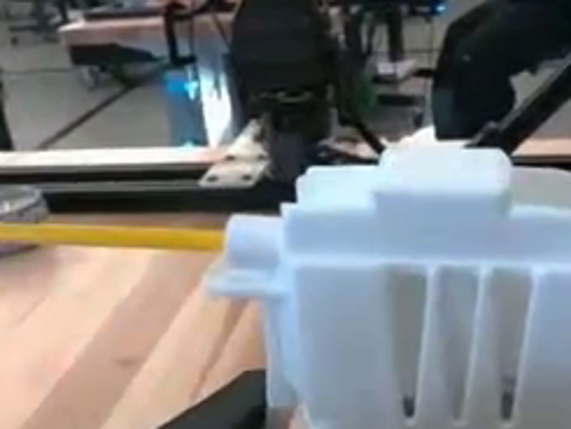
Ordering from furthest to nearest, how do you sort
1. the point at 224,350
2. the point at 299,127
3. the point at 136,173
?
the point at 136,173 → the point at 299,127 → the point at 224,350

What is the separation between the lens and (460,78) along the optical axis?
2537 mm

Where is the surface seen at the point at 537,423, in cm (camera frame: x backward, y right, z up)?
(-7.2, 2.5, -2.1)

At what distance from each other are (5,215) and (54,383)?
22.7cm

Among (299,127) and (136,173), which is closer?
(299,127)

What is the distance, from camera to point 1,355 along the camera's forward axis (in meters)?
0.49

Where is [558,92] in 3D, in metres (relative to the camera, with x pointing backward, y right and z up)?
(-0.571, 0.212, 0.095)

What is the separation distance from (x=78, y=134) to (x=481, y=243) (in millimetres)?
3822

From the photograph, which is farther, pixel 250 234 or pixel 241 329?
pixel 241 329

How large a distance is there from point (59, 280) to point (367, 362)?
0.54 metres

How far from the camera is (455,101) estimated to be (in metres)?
2.57

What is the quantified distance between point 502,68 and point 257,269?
8.407 ft

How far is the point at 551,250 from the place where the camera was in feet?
0.23

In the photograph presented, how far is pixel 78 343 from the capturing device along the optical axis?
492mm

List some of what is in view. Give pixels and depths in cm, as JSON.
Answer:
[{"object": "white plastic nozzle cap", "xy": [478, 353], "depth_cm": 7.1}]

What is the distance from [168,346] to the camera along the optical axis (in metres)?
0.48

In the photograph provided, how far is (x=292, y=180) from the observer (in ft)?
2.16

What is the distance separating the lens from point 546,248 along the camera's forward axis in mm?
70
